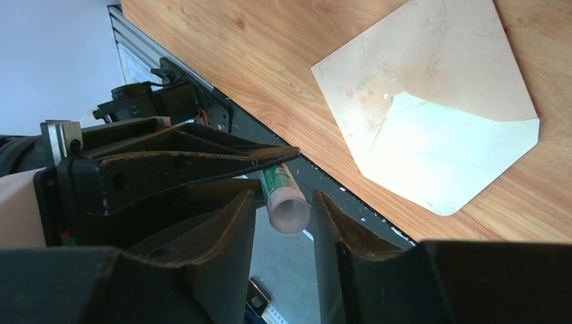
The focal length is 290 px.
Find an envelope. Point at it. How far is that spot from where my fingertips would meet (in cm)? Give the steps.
Where the fingertips would meet: pixel (271, 195), depth ≈ 14.9 cm
Envelope: pixel (421, 82), depth ≈ 23.4 cm
Forward = object depth - fingertip depth = 23.4 - 14.9 = 8.5 cm
Right of the fingertips ≈ 11.9 cm
Down from the fingertips ≈ -8.1 cm
Straight-line distance = √(forward² + right² + down²) = √(8.5² + 11.9² + (-8.1)²) = 16.7 cm
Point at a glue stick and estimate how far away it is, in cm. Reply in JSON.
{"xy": [287, 204], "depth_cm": 13.3}
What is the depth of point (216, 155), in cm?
15.5
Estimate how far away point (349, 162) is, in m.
0.327
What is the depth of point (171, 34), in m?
0.473
